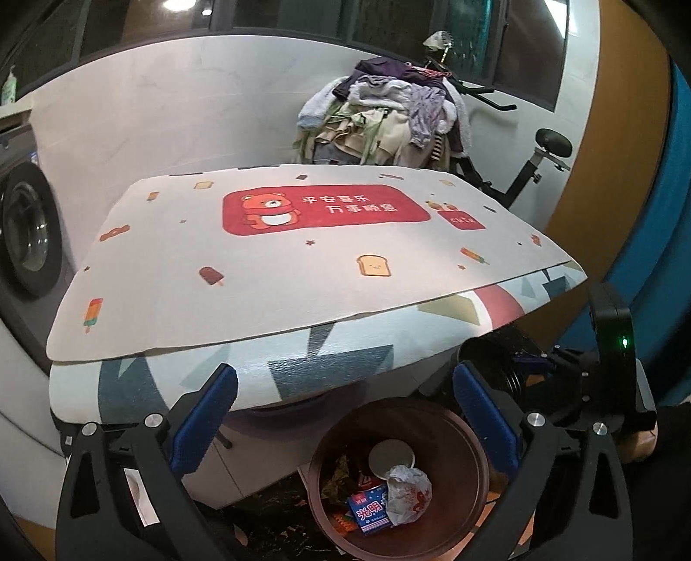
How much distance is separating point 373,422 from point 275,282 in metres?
0.28

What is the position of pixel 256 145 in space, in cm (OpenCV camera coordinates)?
(-43.0, -65.8, 112.9)

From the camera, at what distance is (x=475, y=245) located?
43.7cm

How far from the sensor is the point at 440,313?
29.9cm

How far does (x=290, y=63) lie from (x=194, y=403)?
54.91 inches

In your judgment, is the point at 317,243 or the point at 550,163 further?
the point at 550,163

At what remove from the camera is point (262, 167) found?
0.60m

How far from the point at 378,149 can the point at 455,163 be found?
689mm

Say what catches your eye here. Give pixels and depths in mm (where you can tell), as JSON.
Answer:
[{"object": "blue carton", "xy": [371, 513], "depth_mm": 323}, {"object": "bowl", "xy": [497, 368]}, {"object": "printed mat", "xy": [302, 268], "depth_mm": 320}, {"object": "brown round bin", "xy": [469, 437]}, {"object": "crumpled white paper wrapper", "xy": [408, 492]}]

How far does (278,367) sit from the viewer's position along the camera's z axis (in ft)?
0.72

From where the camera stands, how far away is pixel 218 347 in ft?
0.72

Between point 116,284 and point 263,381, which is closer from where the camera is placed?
point 263,381

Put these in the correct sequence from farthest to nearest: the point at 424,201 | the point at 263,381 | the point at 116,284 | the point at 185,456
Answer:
the point at 424,201, the point at 116,284, the point at 263,381, the point at 185,456

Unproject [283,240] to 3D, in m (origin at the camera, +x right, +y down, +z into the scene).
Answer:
(-0.086, -0.055, 0.362)

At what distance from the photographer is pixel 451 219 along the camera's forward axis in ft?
1.67

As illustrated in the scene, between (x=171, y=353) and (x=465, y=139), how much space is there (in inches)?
50.91

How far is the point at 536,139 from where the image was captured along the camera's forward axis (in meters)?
0.92

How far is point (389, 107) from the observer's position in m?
0.91
